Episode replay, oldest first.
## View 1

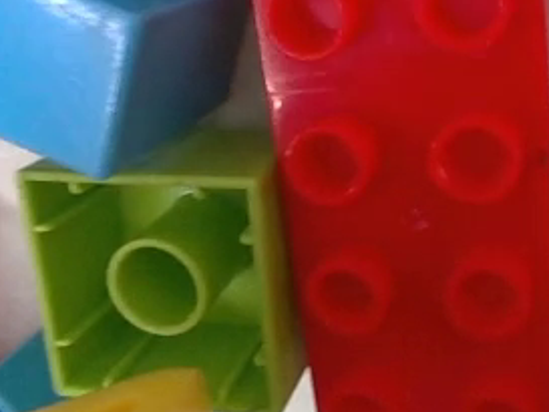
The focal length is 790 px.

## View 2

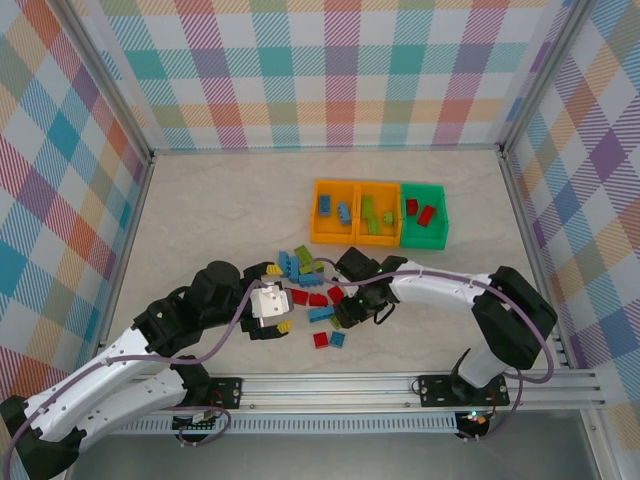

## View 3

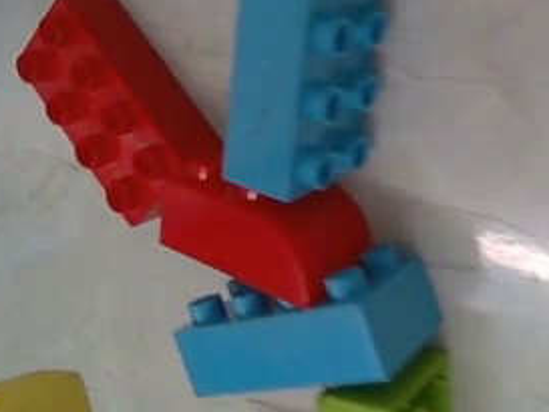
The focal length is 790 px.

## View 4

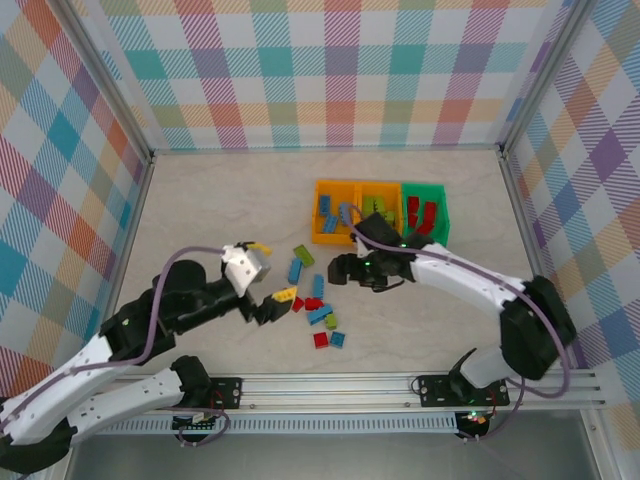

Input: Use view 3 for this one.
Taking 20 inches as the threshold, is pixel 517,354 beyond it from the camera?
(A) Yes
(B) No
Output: B
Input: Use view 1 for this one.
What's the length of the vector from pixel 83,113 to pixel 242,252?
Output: 1 inch
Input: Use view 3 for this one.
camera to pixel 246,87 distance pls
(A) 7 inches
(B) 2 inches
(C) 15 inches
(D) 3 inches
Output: A
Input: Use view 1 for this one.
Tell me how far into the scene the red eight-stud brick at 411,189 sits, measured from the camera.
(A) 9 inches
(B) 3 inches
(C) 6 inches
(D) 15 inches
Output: B
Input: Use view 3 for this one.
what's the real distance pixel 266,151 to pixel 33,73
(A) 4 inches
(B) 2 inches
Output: A
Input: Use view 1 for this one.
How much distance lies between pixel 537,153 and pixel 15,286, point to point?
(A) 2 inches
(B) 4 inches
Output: B
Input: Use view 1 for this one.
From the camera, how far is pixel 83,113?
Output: 3 inches
